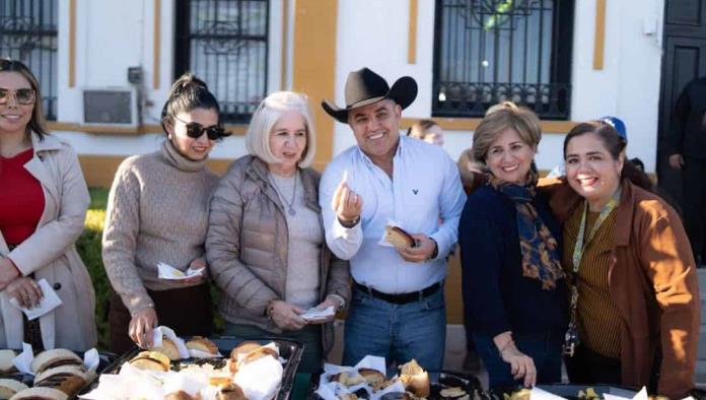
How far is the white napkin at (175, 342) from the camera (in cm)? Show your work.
Edge pixels: (153, 334), (189, 355)
Real size ≈ 16.1 cm
Size in the image = √((189 − 153)² + (355 − 334)²) = 42 px
Focal length ≈ 760 px
Depth = focal length × real size / size in the image = 760 × 16.1 / 42 = 291.3 cm
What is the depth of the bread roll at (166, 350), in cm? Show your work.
Edge pixels: (154, 346), (178, 359)
Real size ≈ 10.3 cm
Size in the image = √((178 − 154)² + (359 − 346)²) = 27 px
Depth = focal length × real size / size in the image = 760 × 10.3 / 27 = 289.9 cm
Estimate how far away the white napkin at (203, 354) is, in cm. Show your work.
Edge pixels: (188, 352), (222, 356)
Real size ≈ 12.9 cm
Size in the image = √((222 − 188)² + (356 − 352)²) = 34 px
Depth = focal length × real size / size in the image = 760 × 12.9 / 34 = 288.4 cm
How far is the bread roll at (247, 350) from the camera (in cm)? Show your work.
Edge pixels: (230, 358), (257, 342)
Real size ≈ 11.6 cm
Size in the image = √((257 − 230)² + (358 − 342)²) = 31 px
Depth = focal length × real size / size in the image = 760 × 11.6 / 31 = 284.4 cm
